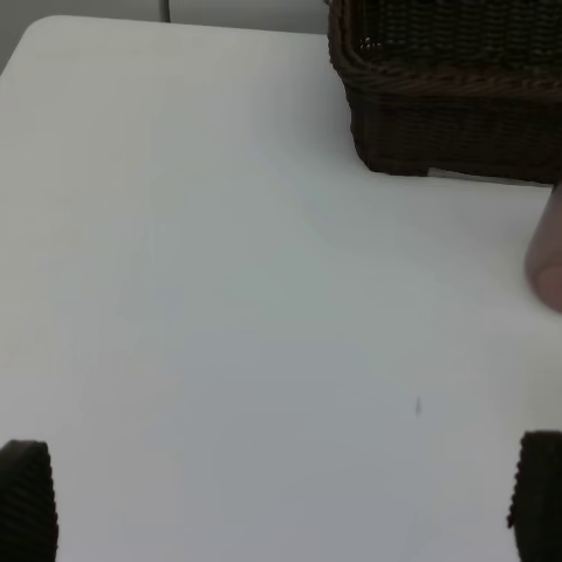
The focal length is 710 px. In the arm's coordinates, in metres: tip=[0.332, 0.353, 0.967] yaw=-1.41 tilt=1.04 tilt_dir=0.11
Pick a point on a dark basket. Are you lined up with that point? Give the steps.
Dark basket: at (467, 87)
Going straight down, the gripper lands: below the image
Gap right in the image ~ 0.141 m
Gap up in the image ~ 0.315 m
Image right, in the arm's axes = (cos(yaw), sin(yaw)) = (cos(-1.41), sin(-1.41)) = (0.160, -0.987)
Image up, in the arm's axes = (-sin(yaw), cos(yaw)) = (0.987, 0.160)
Move = gap right * image right + gap up * image up = 0.141 * (0.160, -0.987) + 0.315 * (0.987, 0.160) = (0.333, -0.089) m
Target = tip + move = (0.332, 0.353) + (0.333, -0.089) = (0.665, 0.264) m
Distance to move = sqrt(0.333**2 + (-0.089)**2) = 0.345 m
Lined up (within 0.02 m)? 0.345 >= 0.02, so no
